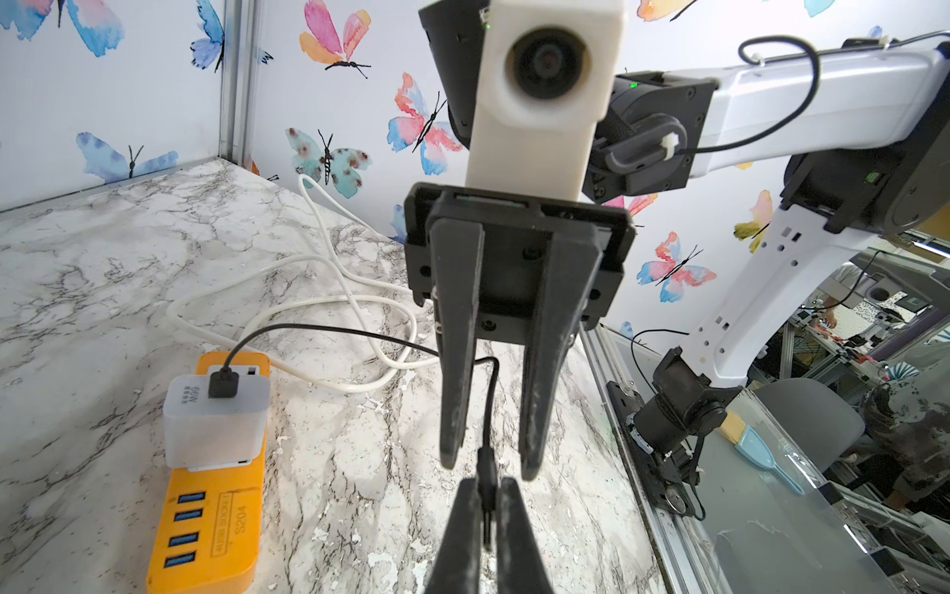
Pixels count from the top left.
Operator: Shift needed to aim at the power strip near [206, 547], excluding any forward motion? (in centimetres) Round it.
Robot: Left by 16cm, down by 12cm
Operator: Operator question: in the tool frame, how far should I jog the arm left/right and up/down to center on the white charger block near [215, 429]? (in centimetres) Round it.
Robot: Left by 16cm, down by 7cm
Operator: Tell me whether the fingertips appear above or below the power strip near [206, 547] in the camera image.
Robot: Above
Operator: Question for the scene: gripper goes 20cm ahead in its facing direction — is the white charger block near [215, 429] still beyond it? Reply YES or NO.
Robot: NO
